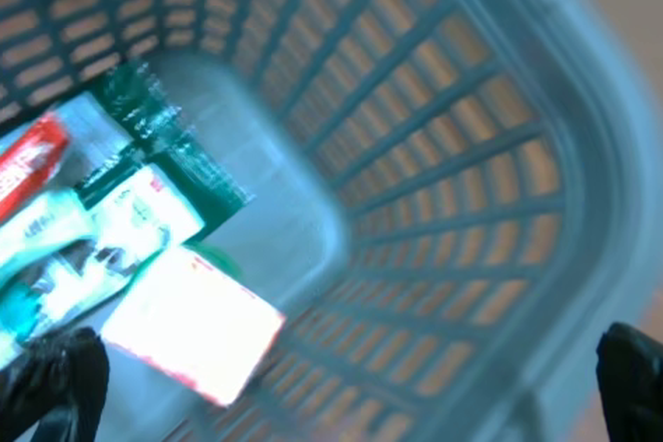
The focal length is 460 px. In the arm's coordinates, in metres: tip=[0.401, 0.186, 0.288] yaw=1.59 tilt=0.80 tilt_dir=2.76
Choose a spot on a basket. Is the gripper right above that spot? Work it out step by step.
Basket: pixel (403, 80)
Spot straight below the gripper: (248, 330)
Offset right in the image ≈ 0.069 m
Offset up in the image ≈ 0.135 m
Image right, in the arm's axes = (cos(yaw), sin(yaw)) = (cos(1.59), sin(1.59)) = (-0.019, 1.000)
Image up, in the arm's axes = (-sin(yaw), cos(yaw)) = (-1.000, -0.019)
Move = offset right × image right + offset up × image up = 0.069 × (-0.019, 1.000) + 0.135 × (-1.000, -0.019) = (-0.136, 0.066) m
Goal = tip + move = (0.401, 0.186) + (-0.136, 0.066) = (0.265, 0.252) m
Distance to move = √((-0.136)² + 0.066²) = 0.151 m
Lined up (within 0.02 m)? 0.151 ≥ 0.02, so no
